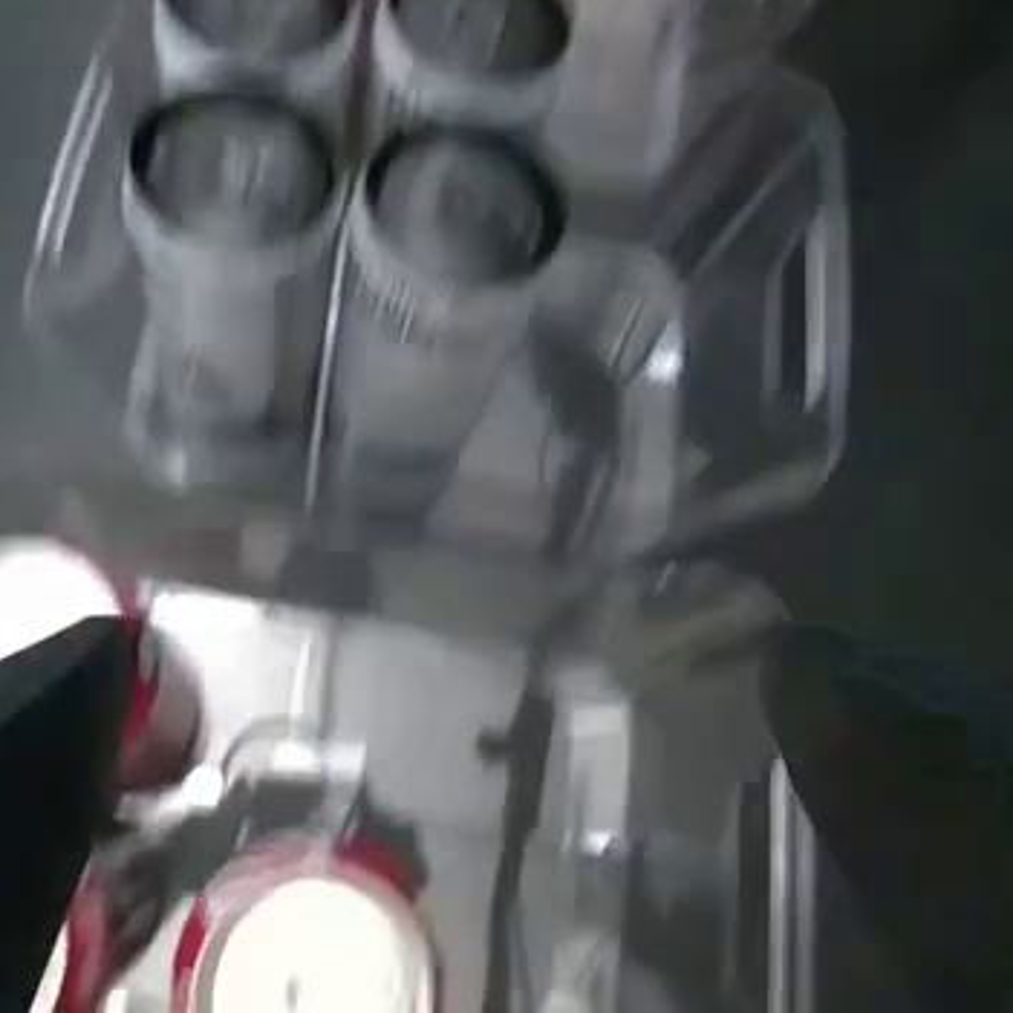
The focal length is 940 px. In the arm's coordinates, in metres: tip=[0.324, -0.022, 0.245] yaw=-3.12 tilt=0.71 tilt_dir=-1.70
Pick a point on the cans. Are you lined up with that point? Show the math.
Cans: at (295, 950)
Where the gripper would land, going straight down: (323, 791)
Offset right in the picture ≈ -0.014 m
Offset up in the picture ≈ -0.042 m
Picture right, in the arm's axes = (cos(yaw), sin(yaw)) = (cos(-3.12), sin(-3.12)) = (-1.000, -0.022)
Picture up, in the arm's axes = (-sin(yaw), cos(yaw)) = (0.022, -1.000)
Move = offset right × picture right + offset up × picture up = -0.014 × (-1.000, -0.022) + (-0.042) × (0.022, -1.000) = (0.013, 0.042) m
New position = tip + move = (0.324, -0.022) + (0.013, 0.042) = (0.337, 0.020) m
Length of the move = √(0.013² + 0.042²) = 0.044 m
Lined up (within 0.02 m)? 0.044 ≥ 0.02, so no
